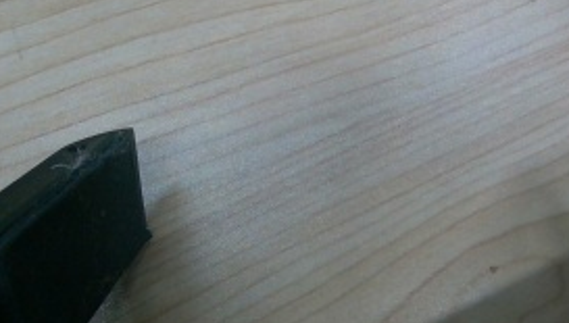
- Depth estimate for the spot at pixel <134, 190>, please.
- 8.4 cm from the camera.
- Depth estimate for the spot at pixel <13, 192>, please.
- 6.9 cm from the camera.
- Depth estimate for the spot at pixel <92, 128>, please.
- 11.0 cm from the camera.
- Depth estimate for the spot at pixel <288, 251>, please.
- 9.6 cm from the camera.
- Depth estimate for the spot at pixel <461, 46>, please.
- 11.1 cm from the camera.
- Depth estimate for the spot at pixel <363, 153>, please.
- 10.2 cm from the camera.
